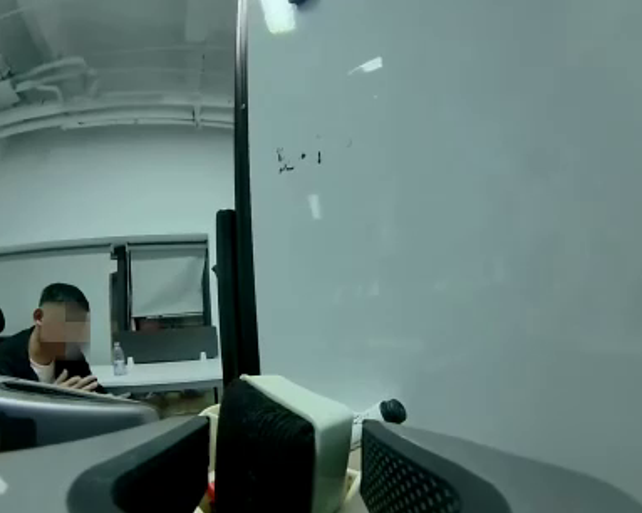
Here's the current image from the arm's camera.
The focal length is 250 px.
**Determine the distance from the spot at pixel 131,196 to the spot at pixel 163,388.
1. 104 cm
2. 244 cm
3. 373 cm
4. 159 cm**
4

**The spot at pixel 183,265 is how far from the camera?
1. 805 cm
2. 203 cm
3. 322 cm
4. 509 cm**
2

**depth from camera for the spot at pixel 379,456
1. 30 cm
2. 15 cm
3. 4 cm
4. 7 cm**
4

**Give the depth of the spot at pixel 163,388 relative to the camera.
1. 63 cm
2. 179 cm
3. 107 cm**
3

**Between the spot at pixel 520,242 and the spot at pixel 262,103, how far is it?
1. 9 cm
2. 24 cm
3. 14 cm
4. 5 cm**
2

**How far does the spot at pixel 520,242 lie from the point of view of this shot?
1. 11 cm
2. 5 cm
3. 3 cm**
1

